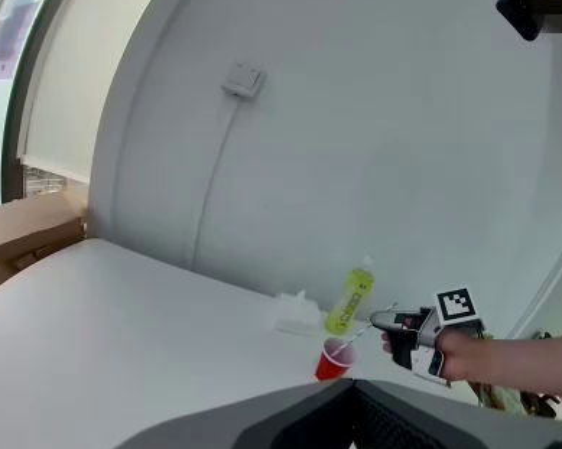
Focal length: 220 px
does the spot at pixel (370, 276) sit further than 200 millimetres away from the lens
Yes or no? yes
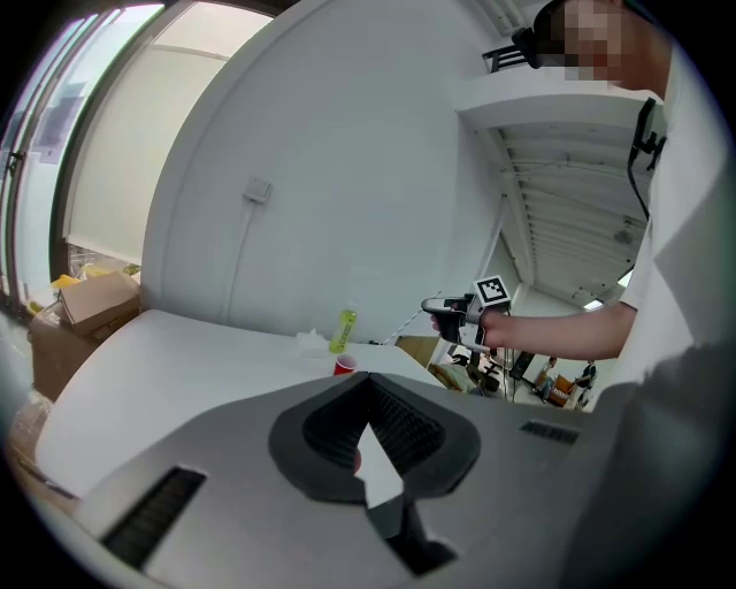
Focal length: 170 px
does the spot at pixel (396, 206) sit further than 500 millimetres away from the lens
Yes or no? yes
